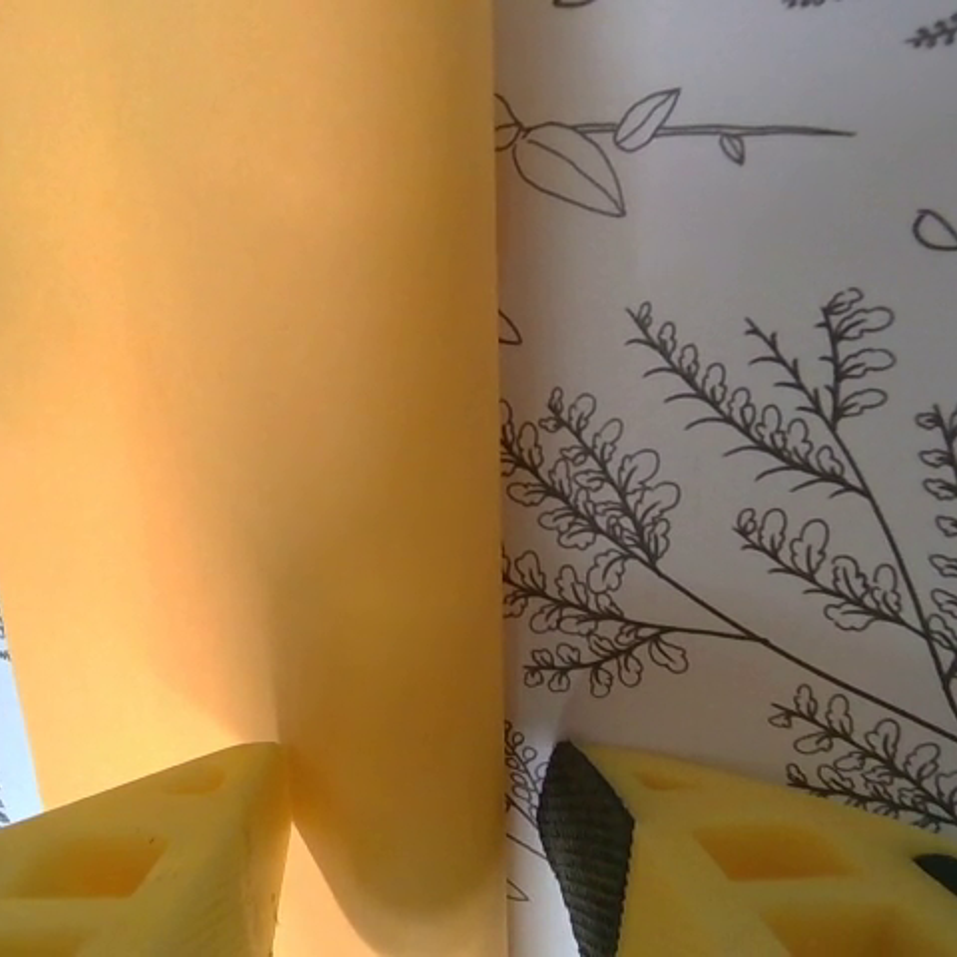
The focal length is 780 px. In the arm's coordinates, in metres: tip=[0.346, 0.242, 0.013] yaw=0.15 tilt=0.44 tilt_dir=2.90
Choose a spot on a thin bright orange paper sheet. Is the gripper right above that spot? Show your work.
Thin bright orange paper sheet: pixel (208, 218)
Where the gripper would land: (434, 774)
Error right in the picture ≈ -0.022 m
Error up in the picture ≈ 0.064 m
Picture right, in the arm's axes = (cos(yaw), sin(yaw)) = (cos(0.15), sin(0.15)) = (0.989, 0.149)
Picture up, in the arm's axes = (-sin(yaw), cos(yaw)) = (-0.149, 0.989)
Move = error right × picture right + error up × picture up = -0.022 × (0.989, 0.149) + 0.064 × (-0.149, 0.989) = (-0.031, 0.060) m
Target = tip + move = (0.346, 0.242) + (-0.031, 0.060) = (0.315, 0.302) m
Length of the move = √((-0.031)² + 0.060²) = 0.068 m
Lined up (within 0.02 m)? 0.068 ≥ 0.02, so no
